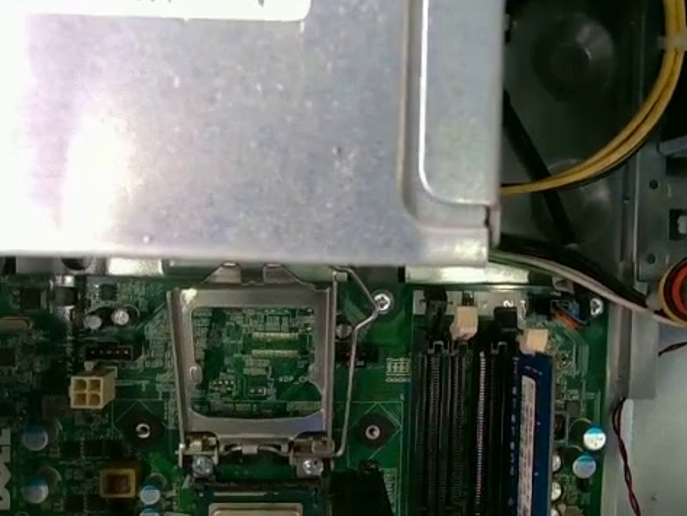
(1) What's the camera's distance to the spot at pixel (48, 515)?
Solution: 182 mm
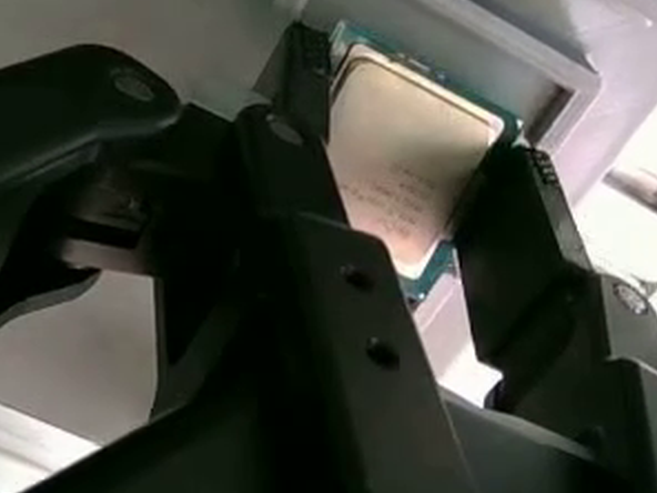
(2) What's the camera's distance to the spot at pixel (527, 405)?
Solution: 116 mm
